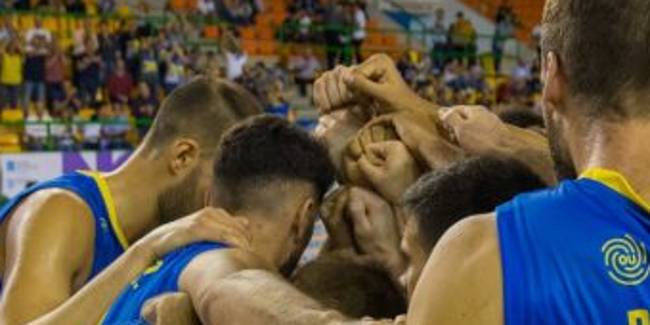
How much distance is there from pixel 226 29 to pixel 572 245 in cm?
2264

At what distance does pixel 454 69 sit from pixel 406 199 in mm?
23115

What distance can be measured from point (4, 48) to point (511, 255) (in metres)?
19.1

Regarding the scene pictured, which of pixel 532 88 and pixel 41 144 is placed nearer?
pixel 41 144

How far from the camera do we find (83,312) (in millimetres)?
2559

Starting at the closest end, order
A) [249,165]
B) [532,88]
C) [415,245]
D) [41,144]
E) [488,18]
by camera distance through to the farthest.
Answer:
[415,245] → [249,165] → [41,144] → [532,88] → [488,18]

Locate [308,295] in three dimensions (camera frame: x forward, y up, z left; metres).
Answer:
(2.11, -0.23, 0.03)

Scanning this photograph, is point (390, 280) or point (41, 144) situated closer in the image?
point (390, 280)

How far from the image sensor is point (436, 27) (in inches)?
1059

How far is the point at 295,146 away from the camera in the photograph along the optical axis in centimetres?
262

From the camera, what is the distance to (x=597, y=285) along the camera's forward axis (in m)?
1.61

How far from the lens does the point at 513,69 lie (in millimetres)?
28269

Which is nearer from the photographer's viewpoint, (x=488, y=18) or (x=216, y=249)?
(x=216, y=249)

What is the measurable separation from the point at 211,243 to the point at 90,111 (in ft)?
57.9

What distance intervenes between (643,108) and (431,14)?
92.3ft

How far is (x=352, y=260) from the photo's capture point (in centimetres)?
232

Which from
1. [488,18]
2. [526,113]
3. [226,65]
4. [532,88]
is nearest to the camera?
[526,113]

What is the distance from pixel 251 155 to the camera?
2601 millimetres

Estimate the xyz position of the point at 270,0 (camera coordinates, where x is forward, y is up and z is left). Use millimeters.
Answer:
(27913, 3560, 1180)

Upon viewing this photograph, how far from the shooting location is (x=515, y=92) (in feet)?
83.2

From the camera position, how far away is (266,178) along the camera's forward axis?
8.50 ft

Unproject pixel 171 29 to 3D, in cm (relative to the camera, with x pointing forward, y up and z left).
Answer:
(2239, 233, 269)

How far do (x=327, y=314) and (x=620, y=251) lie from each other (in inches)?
17.2
